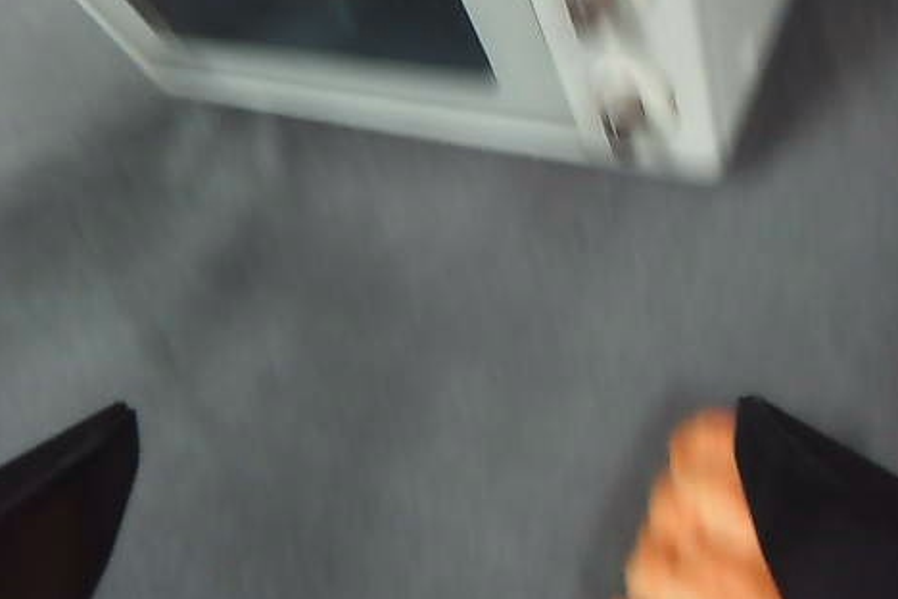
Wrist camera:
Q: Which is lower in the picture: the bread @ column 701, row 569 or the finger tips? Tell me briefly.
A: In the picture, the bread @ column 701, row 569 appears lower than the finger tips.
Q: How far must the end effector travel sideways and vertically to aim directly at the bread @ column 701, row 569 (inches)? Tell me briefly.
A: 3.4 in right and 5.5 in down to line up with the bread @ column 701, row 569.
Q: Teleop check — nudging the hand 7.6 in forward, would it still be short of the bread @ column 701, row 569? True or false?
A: false
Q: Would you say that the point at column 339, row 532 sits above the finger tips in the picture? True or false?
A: False.
